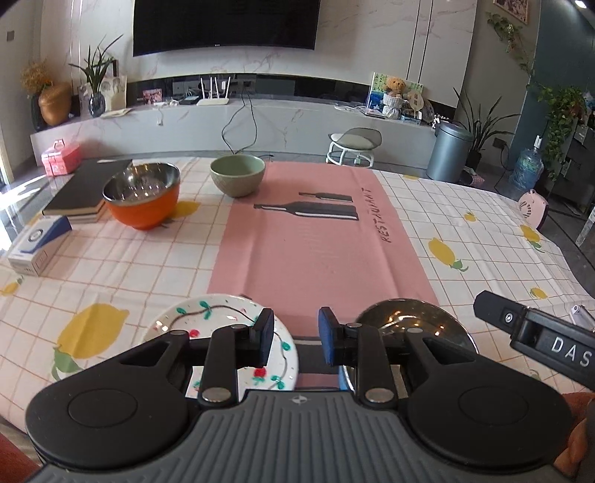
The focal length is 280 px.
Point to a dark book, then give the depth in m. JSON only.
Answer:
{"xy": [84, 188], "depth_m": 0.417}

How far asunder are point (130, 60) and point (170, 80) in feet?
1.237

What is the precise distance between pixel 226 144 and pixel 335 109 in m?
0.726

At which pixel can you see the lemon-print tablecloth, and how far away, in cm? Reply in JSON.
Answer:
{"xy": [483, 238], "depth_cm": 46.0}

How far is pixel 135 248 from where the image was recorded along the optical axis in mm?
348

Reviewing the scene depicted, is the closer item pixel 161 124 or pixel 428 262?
pixel 428 262

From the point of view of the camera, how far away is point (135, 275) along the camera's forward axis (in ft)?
1.021

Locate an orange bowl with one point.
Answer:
(143,195)

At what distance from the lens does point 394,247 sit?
16.04 inches

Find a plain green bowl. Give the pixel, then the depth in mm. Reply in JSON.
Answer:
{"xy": [238, 180], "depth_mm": 427}

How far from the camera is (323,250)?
384mm

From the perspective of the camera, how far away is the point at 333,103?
169.5cm

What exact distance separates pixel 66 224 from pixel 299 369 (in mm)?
431

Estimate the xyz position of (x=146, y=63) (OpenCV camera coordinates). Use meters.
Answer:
(-1.051, -1.278, 1.390)

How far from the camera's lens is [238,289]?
31.5cm

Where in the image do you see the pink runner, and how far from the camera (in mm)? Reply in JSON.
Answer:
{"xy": [316, 245], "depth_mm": 390}

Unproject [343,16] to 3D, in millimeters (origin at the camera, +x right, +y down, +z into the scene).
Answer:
(292, -1475, 1294)

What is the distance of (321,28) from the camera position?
53.09 inches

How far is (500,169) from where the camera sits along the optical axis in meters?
1.995

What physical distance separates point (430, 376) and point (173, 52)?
2065 millimetres

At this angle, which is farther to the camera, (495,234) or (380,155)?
(380,155)

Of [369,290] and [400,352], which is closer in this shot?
[400,352]
